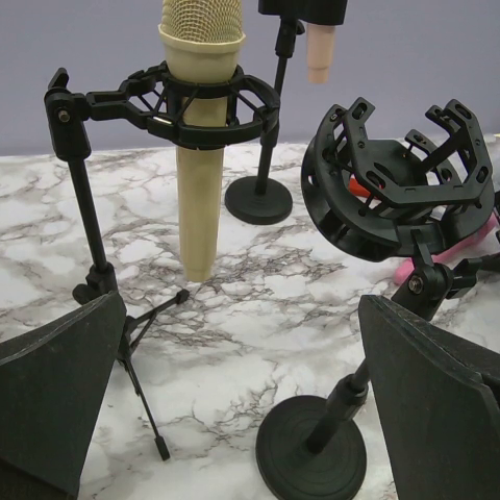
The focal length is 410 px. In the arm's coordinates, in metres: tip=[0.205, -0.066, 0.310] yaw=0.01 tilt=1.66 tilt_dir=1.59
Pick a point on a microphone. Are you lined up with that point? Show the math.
Microphone: pixel (201, 33)
Spot straight below the gripper: below the picture
Error right in the picture ≈ -0.032 m
Error up in the picture ≈ 0.147 m
Picture right, in the arm's axes = (cos(yaw), sin(yaw)) = (cos(0.01), sin(0.01)) = (1.000, 0.010)
Picture up, in the arm's axes = (-sin(yaw), cos(yaw)) = (-0.010, 1.000)
Move = error right * picture right + error up * picture up = -0.032 * (1.000, 0.010) + 0.147 * (-0.010, 1.000) = (-0.033, 0.147) m
Goal = tip + move = (0.205, -0.066) + (-0.033, 0.147) = (0.172, 0.081) m
Length of the move = sqrt((-0.033)^2 + 0.147^2) = 0.151 m
Lined up (within 0.02 m)? 0.151 >= 0.02, so no
